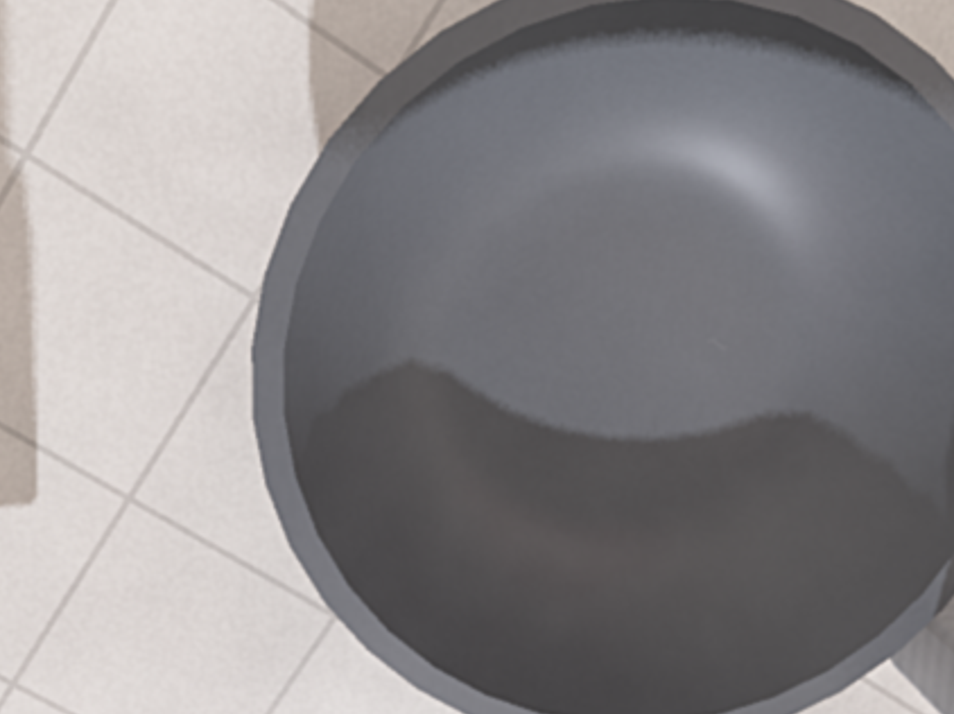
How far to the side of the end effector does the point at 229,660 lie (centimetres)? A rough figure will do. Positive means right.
-3

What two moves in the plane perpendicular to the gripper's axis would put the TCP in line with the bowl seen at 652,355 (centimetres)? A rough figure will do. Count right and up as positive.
(+2, +3)

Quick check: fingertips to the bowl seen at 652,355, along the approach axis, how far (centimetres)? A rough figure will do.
1

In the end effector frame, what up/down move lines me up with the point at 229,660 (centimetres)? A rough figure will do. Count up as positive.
-1

